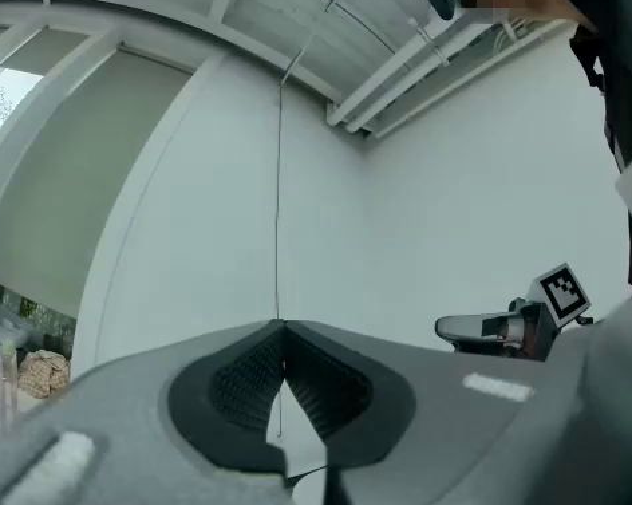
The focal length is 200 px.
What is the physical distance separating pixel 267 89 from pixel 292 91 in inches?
9.67

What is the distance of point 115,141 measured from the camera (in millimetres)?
652

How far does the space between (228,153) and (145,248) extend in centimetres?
59.7

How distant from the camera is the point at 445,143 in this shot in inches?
44.88

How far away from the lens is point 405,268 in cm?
122.9

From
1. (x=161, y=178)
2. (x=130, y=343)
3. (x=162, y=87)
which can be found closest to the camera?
(x=130, y=343)

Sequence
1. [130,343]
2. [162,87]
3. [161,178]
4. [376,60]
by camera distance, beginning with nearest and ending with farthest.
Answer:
[130,343] → [161,178] → [162,87] → [376,60]

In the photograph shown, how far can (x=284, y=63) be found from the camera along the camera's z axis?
1050 mm

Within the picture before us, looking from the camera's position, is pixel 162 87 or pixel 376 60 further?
pixel 376 60

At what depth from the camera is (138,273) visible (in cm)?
56.5

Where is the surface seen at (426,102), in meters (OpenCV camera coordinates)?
(0.835, -1.016, 1.153)

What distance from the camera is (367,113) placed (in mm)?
1284

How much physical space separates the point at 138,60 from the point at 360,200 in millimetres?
1944

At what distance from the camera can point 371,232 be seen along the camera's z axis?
4.812ft

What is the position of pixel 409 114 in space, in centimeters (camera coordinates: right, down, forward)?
(73.0, -98.0, 126.0)

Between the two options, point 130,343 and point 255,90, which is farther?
point 255,90

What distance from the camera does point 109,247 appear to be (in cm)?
50.0

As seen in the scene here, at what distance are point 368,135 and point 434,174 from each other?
79.3 cm

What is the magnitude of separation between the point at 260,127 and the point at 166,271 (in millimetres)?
925

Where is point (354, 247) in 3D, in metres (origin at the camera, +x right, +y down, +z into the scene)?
(0.250, -0.033, 1.339)

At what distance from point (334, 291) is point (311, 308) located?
0.608ft

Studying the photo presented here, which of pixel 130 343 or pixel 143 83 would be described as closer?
pixel 130 343

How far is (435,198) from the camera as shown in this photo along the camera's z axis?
45.51 inches
